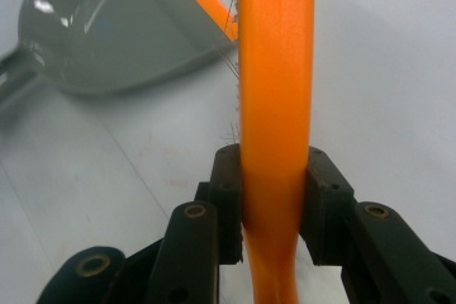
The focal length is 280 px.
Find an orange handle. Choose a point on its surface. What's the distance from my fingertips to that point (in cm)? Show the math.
Where the fingertips would meet: at (265, 172), depth ≈ 11.2 cm
Orange handle: at (275, 20), depth ≈ 7.7 cm
Forward = object depth − fingertip depth = 7.7 − 11.2 = -3.5 cm
Right of the fingertips ≈ 0.0 cm
Down from the fingertips ≈ -4.5 cm
Distance = √(forward² + right² + down²) = √((-3.5)² + 0.0² + (-4.5)²) = 5.7 cm
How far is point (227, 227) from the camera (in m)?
0.08
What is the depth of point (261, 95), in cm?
8.2
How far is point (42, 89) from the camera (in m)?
0.24
